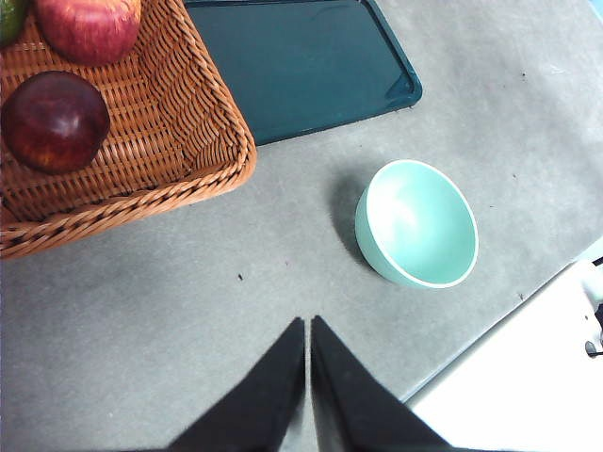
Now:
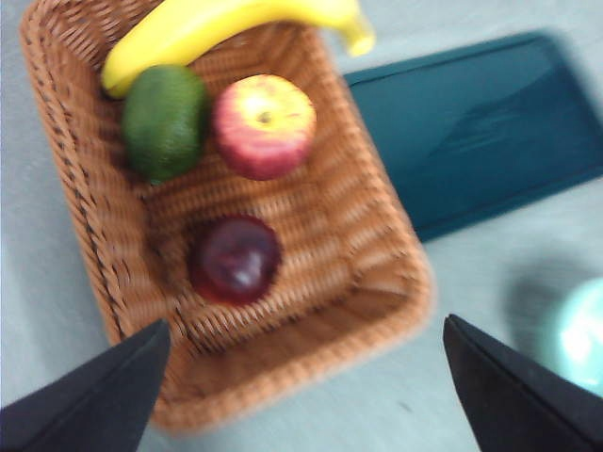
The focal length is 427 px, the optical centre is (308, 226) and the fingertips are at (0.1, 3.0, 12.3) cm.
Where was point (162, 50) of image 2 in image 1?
out of view
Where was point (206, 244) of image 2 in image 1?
[23, 91]
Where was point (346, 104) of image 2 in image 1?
out of view
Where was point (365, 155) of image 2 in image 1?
[189, 38]
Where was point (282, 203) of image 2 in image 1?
[112, 94]
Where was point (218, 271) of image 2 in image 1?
[34, 113]
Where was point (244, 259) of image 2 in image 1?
[64, 103]
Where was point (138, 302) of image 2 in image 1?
out of view
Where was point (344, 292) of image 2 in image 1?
[177, 174]
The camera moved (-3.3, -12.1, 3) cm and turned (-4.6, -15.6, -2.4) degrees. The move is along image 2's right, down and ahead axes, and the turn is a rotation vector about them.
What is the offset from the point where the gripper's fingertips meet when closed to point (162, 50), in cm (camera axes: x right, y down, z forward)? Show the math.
In image 1: out of view, so can't triangulate
Estimated depth ≈ 29.4 cm
Right of the camera = (x - centre x) * depth / focal length = (162 - 308) * 29.4 / 427 = -10.1 cm
Down from the camera = (y - centre y) * depth / focal length = (50 - 226) * 29.4 / 427 = -12.1 cm
From the fingertips = (right, down, depth) - fingertips = (-10.1, -12.1, 29.4) - (0.1, 3.0, 12.3) = (-10.2, -15.1, 17.1) cm
Is that point where the fingertips would close? no
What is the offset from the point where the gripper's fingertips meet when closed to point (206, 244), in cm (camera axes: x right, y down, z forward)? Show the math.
In image 1: (23, 91)
Lens distortion: small
Without the rotation = (23, 91) rotated by (4.6, 15.6, 2.4) degrees = (169, 63)
Disparity in y = 63 - 244 = -181 px
Pixels from centre = 63 - 226 = -163 px
Depth = (focal length * move down - pixels from centre * move ahead) / disparity = (427 * (-12.1) - (-163) * 3) / (-181) = (-5166.7 - (-489)) / (-181) = -4677.7 / (-181) = 25.8 cm
Right of the camera = (x - centre x) * depth / focal length = (206 - 308) * 25.8 / 427 = -6.2 cm
Down from the camera = (y - centre y) * depth / focal length = (244 - 226) * 25.8 / 427 = 1.1 cm
From the fingertips = (right, down, depth) - fingertips = (-6.2, 1.1, 25.8) - (0.1, 3.0, 12.3) = (-6.3, -1.9, 13.5) cm
Is that point where the fingertips would close? no
